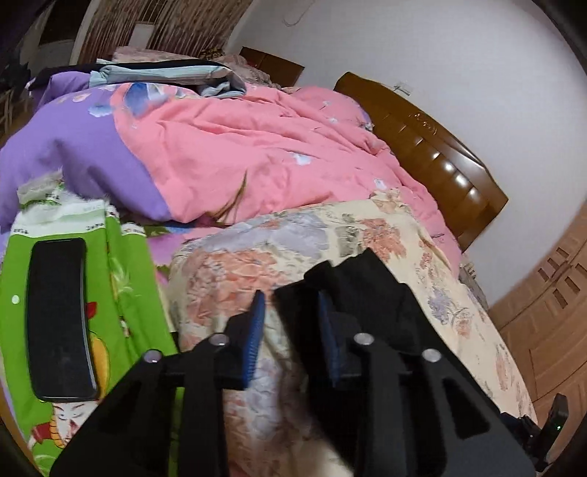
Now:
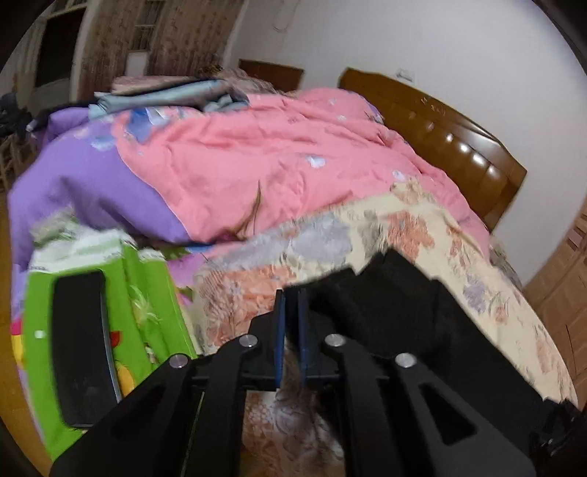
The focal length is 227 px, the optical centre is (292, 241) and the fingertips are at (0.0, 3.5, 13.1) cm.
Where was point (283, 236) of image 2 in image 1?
[265, 226]
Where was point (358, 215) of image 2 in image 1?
[337, 216]
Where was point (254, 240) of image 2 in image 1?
[236, 227]
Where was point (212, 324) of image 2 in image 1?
[191, 302]
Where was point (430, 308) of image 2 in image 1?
[395, 310]
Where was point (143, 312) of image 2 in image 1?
[121, 285]
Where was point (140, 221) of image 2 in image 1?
[126, 195]
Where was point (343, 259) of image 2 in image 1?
[320, 254]
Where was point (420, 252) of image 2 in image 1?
[391, 259]
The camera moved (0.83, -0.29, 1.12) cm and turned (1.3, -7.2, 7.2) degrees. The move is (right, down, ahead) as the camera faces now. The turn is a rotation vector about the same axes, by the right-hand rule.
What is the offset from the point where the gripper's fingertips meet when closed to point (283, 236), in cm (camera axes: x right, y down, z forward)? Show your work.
Same point in image 1: (265, 226)
Lens distortion: small
Without the rotation = (265, 226) rotated by (-1.3, 7.2, -7.2) degrees = (292, 233)
Parallax in x = 292 - 283 = 9 px, too small to triangulate
Depth by eye ≈ 19.3 cm
Right of the camera = (x - centre x) · depth / focal length = (283 - 292) · 19.3 / 227 = -0.8 cm
Down from the camera = (y - centre y) · depth / focal length = (236 - 241) · 19.3 / 227 = -0.4 cm
Offset = (right, down, depth) - fingertips = (-0.8, -0.4, 19.3) - (0.0, 3.5, 13.1) = (-0.8, -3.9, 6.2) cm
Would the fingertips close on that exact spot? no
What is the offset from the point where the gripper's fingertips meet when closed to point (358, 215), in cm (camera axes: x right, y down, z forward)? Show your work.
Same point in image 1: (337, 216)
Lens distortion: small
Without the rotation = (337, 216) rotated by (-1.3, 7.2, -7.2) degrees = (364, 213)
Parallax in x = 364 - 358 = 6 px, too small to triangulate
Depth by eye ≈ 26.1 cm
Right of the camera ≈ 7.8 cm
Down from the camera ≈ -3.2 cm
Offset = (right, down, depth) - fingertips = (7.8, -3.2, 26.1) - (0.0, 3.5, 13.1) = (7.8, -6.7, 13.0) cm
Would the fingertips close on that exact spot? no
